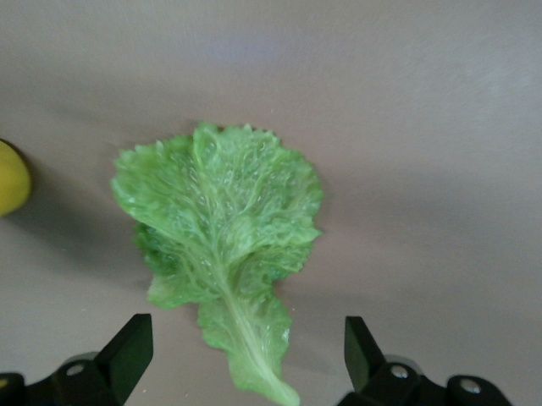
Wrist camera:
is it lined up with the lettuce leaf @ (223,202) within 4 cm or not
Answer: no
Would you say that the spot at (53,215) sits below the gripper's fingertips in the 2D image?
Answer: no
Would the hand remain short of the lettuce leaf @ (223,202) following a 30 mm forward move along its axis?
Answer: no
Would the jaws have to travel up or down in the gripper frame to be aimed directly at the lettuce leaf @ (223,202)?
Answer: up
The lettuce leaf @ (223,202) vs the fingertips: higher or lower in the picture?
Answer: higher
